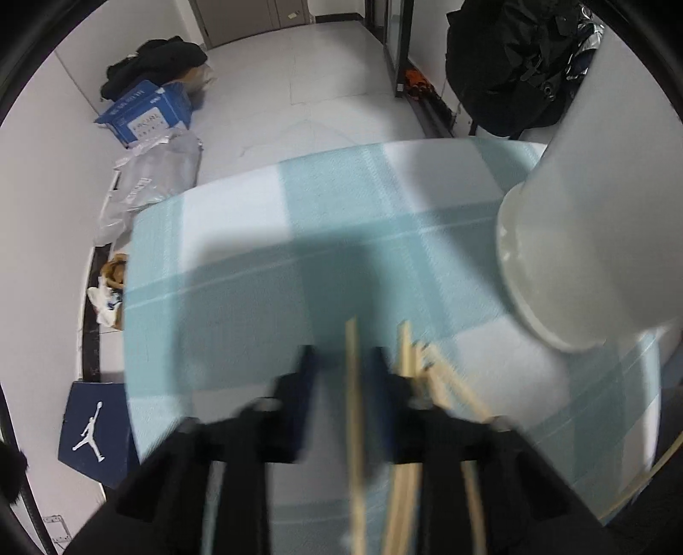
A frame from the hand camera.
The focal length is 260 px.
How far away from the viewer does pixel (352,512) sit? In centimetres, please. I'd say 10.1 centimetres.
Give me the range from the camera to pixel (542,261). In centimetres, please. I'd say 9.2 centimetres.
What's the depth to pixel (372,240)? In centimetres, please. Maybe 14.2 centimetres.
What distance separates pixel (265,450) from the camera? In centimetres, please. About 6.4 centimetres from the camera.
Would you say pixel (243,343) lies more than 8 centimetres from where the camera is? yes
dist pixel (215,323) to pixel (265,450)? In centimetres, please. About 8.8 centimetres apart.
